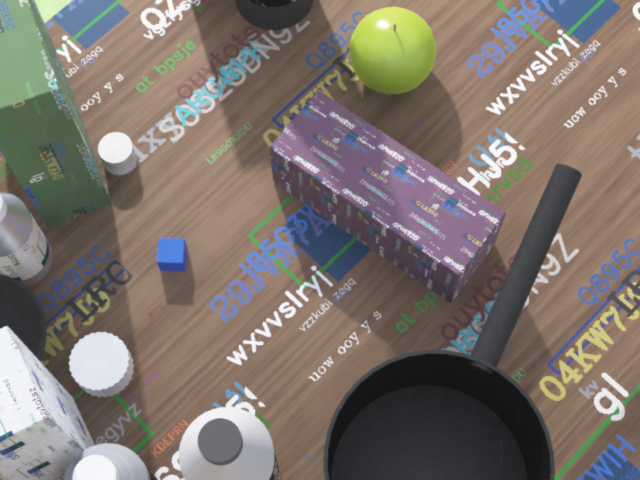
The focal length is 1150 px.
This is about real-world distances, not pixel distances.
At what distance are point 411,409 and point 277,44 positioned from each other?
14.46 inches

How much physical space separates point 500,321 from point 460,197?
4.73 inches

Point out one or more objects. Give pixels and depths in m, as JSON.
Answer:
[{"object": "cube", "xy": [172, 254], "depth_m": 0.986}, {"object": "bottle", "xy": [227, 448], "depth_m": 0.779}]

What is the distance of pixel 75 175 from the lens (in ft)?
3.12

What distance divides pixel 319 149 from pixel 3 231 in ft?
0.87

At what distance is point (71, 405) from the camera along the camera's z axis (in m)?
0.92

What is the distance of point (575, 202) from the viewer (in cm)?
102.4

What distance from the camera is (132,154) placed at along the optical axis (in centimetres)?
102.2

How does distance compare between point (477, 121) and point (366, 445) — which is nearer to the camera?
point (366, 445)

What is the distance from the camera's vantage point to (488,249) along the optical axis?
39.07 inches

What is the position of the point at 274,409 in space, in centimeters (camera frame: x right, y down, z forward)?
(-3.8, 14.1, 96.0)

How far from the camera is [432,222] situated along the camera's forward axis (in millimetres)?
940

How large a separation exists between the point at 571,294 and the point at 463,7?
29.8 cm

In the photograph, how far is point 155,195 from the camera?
3.380 ft

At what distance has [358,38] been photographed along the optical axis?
1.02 m

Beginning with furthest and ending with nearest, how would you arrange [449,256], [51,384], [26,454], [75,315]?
1. [75,315]
2. [449,256]
3. [51,384]
4. [26,454]

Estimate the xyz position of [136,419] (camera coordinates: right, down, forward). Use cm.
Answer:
(-15.2, 14.9, 95.8)

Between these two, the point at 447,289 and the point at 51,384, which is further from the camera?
the point at 447,289
